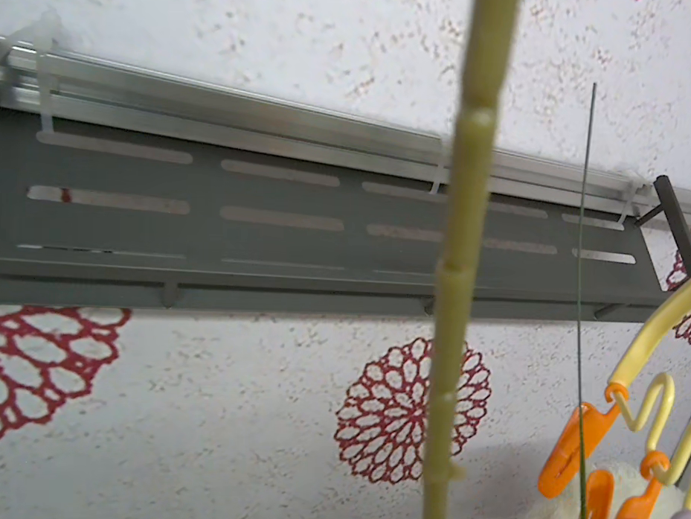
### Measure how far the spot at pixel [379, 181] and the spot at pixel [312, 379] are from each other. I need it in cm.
Around 17.8 cm

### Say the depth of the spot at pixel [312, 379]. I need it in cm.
Around 44.2 cm

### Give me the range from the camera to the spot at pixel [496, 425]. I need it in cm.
Around 53.9 cm

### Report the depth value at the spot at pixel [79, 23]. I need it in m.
Around 0.306 m

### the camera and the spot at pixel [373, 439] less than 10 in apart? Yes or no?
No

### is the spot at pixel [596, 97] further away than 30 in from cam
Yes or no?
No

